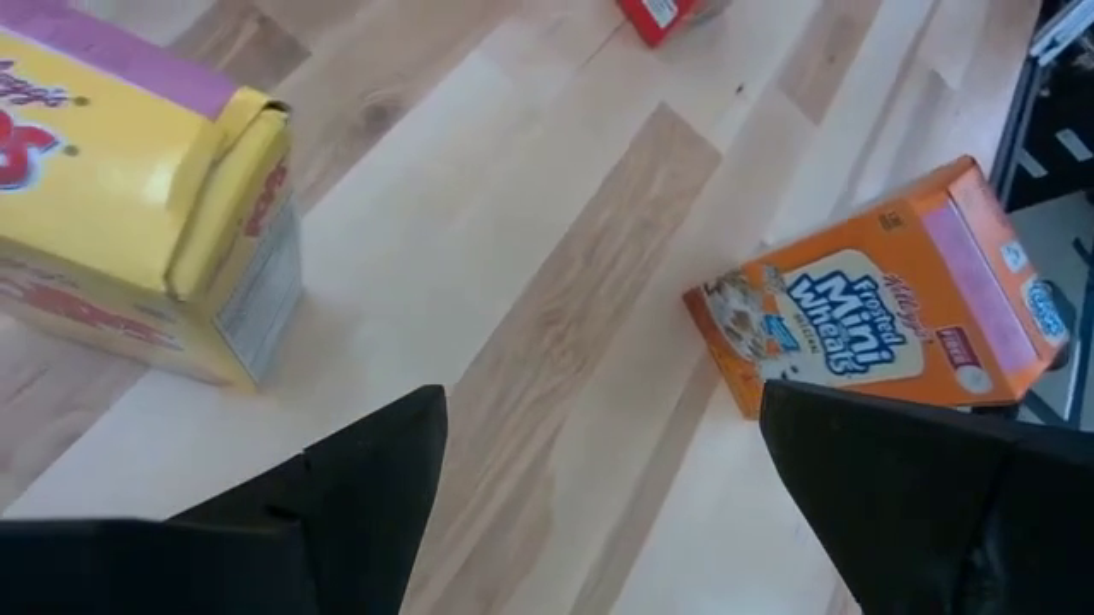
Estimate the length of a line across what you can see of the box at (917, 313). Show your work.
Real size: about 12.8 cm
Endpoints: (737, 402), (1028, 260)
Size in pixels = sqrt((1028 - 737)^2 + (402 - 260)^2) = 324 px
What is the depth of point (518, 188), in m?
0.254
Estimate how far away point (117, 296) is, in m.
0.096
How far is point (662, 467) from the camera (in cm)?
25.2
